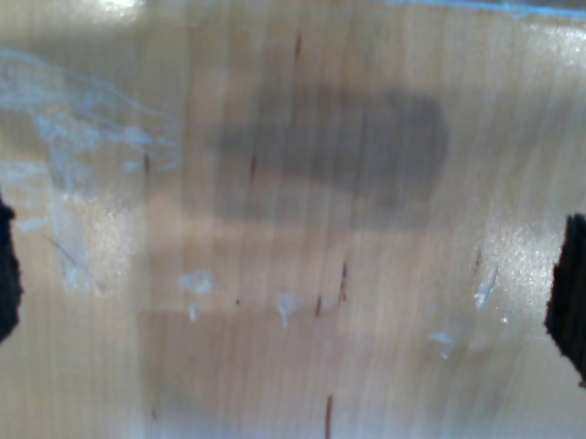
In the real scene, the point at column 135, row 203 and the point at column 282, row 213 are separated by 0.027 metres, point to point.
The estimated depth of the point at column 497, row 37 from the camera is 0.092 metres.
Along the camera's viewing axis, the point at column 282, row 213 is 0.105 metres out.
In camera coordinates, the point at column 537, row 388 has a depth of 0.125 metres.
The straight-line distance between the point at column 497, row 37 and the point at column 556, row 135 is 0.021 metres.
Along the camera's viewing axis, the point at column 135, row 203 is 0.104 metres out.
The distance from the camera to the point at column 525, row 165 is 0.102 metres.
